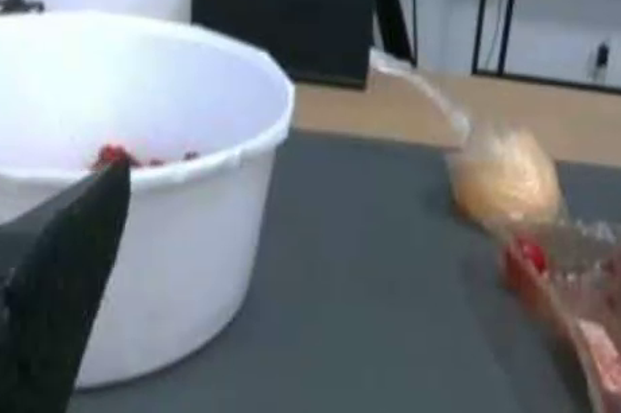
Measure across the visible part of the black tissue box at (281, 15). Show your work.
True size ≈ 20.0 cm
Opposite edges: (191, 0), (372, 31)
Size in pixels = √((372 - 191)² + (31 - 0)²) = 184 px
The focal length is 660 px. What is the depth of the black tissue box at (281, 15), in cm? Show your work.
Distance = focal length · true size / size in pixels = 660 · 20.0 / 184 = 71.7 cm
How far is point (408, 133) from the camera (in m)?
0.655
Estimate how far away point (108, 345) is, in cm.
30.7
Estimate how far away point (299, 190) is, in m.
0.515
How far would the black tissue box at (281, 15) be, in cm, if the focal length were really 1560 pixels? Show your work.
Distance = focal length · true size / size in pixels = 1560 · 20.0 / 184 = 169.6 cm
